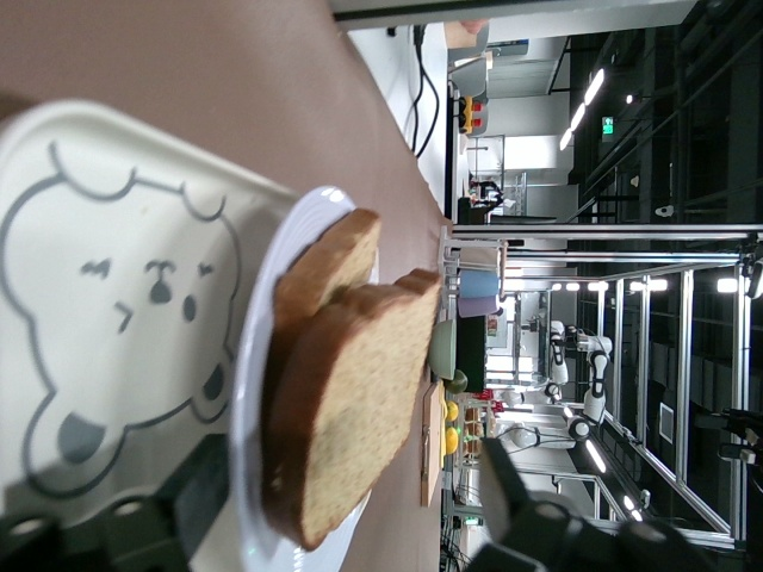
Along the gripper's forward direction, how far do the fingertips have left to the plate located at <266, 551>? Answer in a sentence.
The along-axis distance from the fingertips to the plate located at <266, 551> works out to 1.6 cm.
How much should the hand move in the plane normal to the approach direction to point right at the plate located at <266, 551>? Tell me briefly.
Shift 3.7 cm to the left and 4.4 cm down.
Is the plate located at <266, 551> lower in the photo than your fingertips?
Yes.
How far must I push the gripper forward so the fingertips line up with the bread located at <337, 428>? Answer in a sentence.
Ignoring sideways offset, the bread located at <337, 428> is ahead of the fingertips along the approach axis by 2.4 cm.
